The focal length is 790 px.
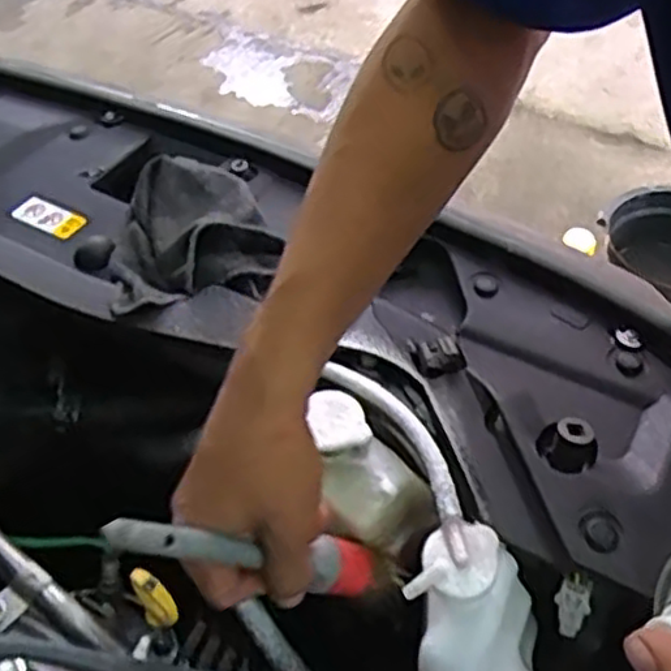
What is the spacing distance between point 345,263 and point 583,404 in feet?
0.760

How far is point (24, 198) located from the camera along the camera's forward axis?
71.5cm

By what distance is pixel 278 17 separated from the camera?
2451mm

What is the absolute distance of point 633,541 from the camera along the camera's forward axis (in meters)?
0.481

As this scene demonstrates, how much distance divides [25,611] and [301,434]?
8.67 inches

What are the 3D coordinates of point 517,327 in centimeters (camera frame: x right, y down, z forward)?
(13.7, -0.6, 58.6)

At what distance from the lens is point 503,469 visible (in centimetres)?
51.0

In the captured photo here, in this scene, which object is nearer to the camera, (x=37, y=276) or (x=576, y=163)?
(x=37, y=276)

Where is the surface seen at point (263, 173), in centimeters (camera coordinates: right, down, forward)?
(-6.5, -14.8, 71.3)

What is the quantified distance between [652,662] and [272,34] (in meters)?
2.395

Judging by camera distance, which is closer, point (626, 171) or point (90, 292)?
point (90, 292)

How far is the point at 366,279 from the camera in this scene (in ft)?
1.347

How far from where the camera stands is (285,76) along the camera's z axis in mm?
2216

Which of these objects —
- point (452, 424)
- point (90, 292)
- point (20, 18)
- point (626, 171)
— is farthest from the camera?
point (20, 18)

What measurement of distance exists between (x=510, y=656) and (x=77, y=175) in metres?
0.539

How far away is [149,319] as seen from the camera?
1.889 ft

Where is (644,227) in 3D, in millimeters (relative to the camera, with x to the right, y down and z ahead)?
(630, -219, 1547)

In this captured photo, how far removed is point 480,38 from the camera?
380 millimetres

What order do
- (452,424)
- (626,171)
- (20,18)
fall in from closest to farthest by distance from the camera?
(452,424) → (626,171) → (20,18)

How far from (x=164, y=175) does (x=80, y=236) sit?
0.086m

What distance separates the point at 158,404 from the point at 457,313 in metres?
0.249

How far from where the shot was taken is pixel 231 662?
0.690m
